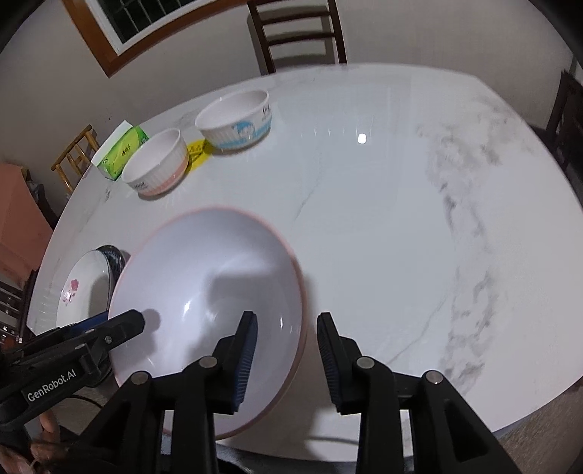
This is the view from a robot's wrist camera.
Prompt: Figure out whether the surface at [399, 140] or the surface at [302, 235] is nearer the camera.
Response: surface at [302, 235]

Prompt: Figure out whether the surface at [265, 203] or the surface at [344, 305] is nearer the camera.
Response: surface at [344, 305]

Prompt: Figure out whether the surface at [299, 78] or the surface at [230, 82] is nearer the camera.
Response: surface at [299, 78]

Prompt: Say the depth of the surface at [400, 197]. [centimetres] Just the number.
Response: 22.2

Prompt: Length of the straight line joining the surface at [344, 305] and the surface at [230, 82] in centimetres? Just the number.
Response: 120.8

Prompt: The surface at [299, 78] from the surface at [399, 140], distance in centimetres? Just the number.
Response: 32.0

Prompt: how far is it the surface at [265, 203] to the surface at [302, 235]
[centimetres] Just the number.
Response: 6.2

